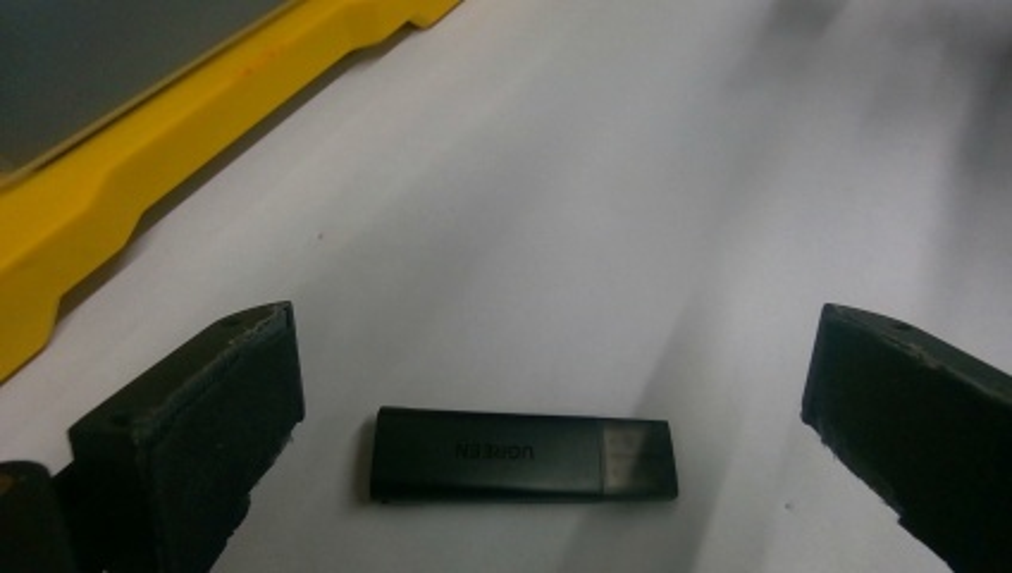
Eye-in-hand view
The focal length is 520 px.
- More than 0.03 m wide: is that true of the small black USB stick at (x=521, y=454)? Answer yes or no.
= no
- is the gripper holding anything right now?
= no, the jaws are open and not holding anything.
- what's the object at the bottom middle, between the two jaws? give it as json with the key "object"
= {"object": "black usb stick"}
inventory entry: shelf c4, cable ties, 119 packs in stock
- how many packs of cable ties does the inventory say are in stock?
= the inventory lists 119 packs of cable ties.
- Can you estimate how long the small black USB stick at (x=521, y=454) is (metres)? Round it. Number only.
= 0.06
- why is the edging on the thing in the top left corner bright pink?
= it isn't pink, that edging is yellow.
